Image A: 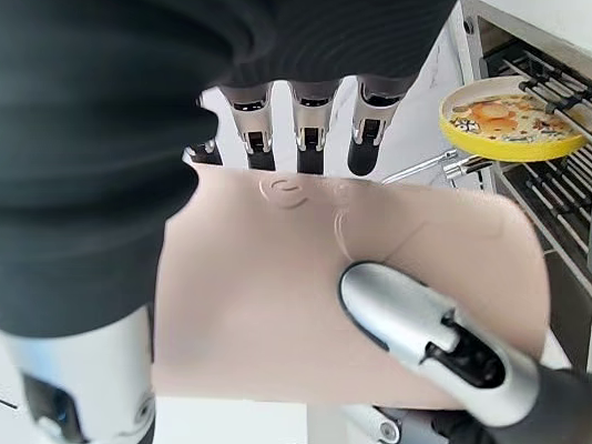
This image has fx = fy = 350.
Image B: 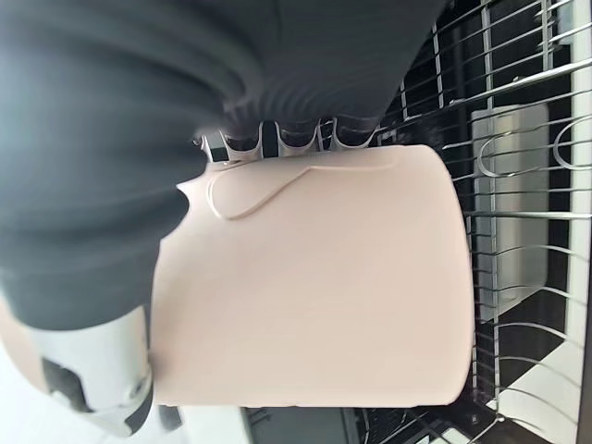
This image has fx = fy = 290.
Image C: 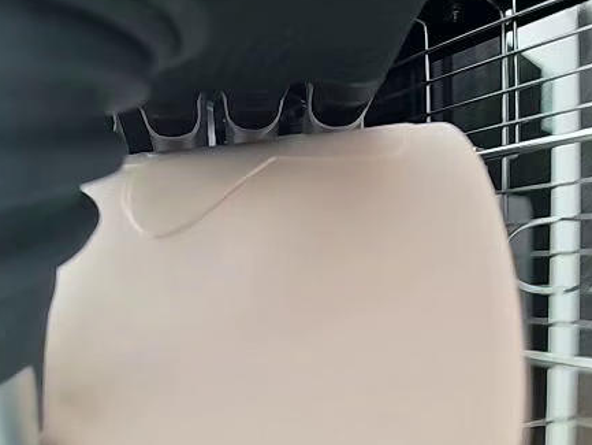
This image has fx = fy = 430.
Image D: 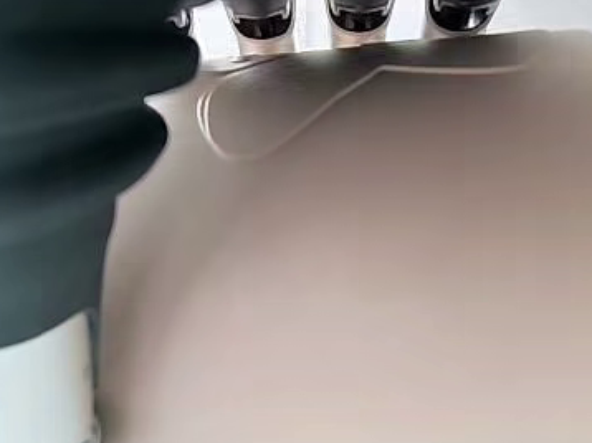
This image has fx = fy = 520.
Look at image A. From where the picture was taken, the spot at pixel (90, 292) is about 6 centimetres away.
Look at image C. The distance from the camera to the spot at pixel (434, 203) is 9 centimetres.
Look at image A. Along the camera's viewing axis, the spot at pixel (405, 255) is 10 centimetres out.
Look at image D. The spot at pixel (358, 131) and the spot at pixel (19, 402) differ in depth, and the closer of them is the spot at pixel (19, 402).
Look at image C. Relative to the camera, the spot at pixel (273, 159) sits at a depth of 10 centimetres.
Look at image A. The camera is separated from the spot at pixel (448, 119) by 47 centimetres.
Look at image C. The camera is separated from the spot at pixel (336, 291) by 9 centimetres.
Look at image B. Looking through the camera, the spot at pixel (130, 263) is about 6 centimetres away.
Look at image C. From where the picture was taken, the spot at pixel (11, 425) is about 6 centimetres away.
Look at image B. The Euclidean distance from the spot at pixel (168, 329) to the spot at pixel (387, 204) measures 7 centimetres.
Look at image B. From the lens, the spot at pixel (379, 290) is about 8 centimetres away.
